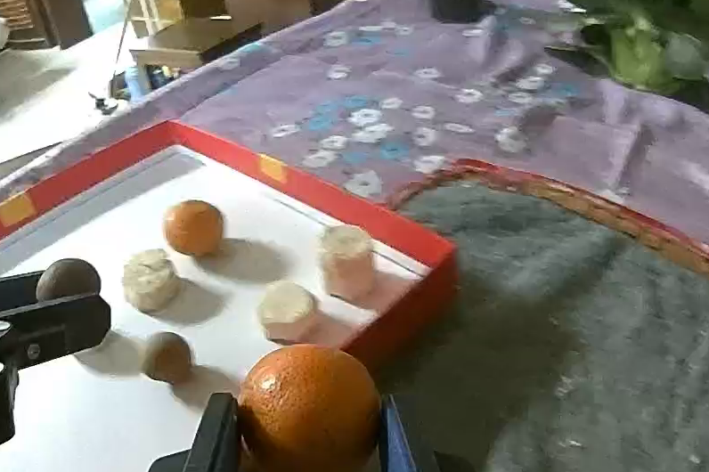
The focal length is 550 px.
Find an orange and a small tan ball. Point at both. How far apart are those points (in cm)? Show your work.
Orange: pixel (309, 428), depth ~ 10.8 cm
Small tan ball: pixel (168, 357), depth ~ 21.9 cm
Gap in the image plane ~ 5.6 cm
Depth gap = 21.9 - 10.8 = 11.1 cm
Total distance = sqrt(gap in the image plane**2 + depth gap**2) = sqrt(5.6**2 + 11.1**2) = 12.4 cm
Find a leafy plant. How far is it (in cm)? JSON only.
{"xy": [652, 32], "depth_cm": 33.1}
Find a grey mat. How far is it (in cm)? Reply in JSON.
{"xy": [652, 442], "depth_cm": 18.0}
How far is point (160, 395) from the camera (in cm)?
22.6
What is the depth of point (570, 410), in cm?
19.9
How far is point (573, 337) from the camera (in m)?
0.223
